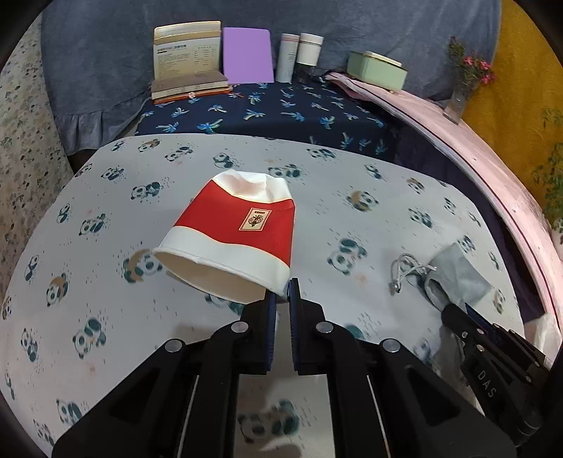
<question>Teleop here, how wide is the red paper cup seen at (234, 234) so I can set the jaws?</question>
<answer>7.0cm</answer>
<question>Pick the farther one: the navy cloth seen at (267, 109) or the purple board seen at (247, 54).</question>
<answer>the purple board</answer>
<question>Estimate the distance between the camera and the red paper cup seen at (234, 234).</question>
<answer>11.5cm</answer>
